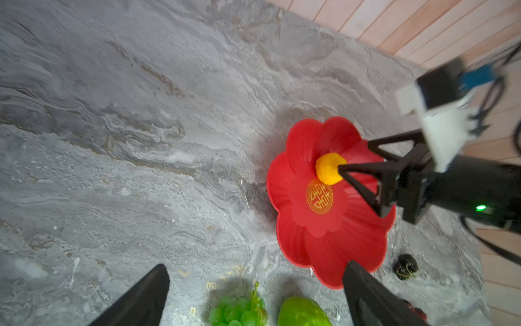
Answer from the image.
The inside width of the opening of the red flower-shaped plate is 23 centimetres.
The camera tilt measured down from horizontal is 66°.
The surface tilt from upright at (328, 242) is 58°.
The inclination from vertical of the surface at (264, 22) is 90°.
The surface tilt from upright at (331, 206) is 90°.
